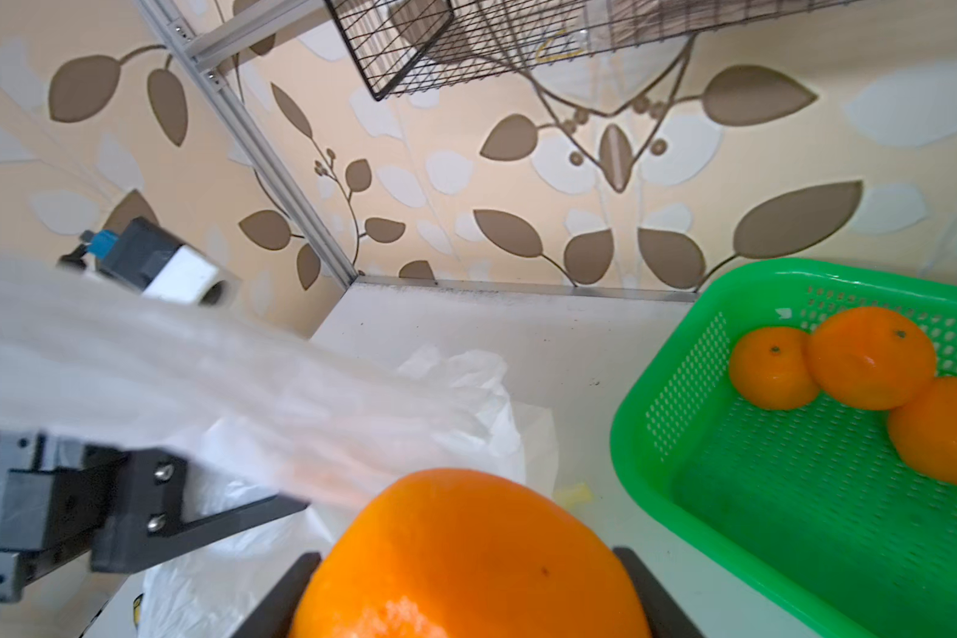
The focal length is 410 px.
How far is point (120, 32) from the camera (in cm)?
57.5
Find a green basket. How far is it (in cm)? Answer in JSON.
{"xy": [648, 394], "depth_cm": 36.1}
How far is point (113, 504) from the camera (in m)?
0.18
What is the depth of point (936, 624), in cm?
26.9
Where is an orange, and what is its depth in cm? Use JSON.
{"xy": [465, 606], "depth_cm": 6.0}
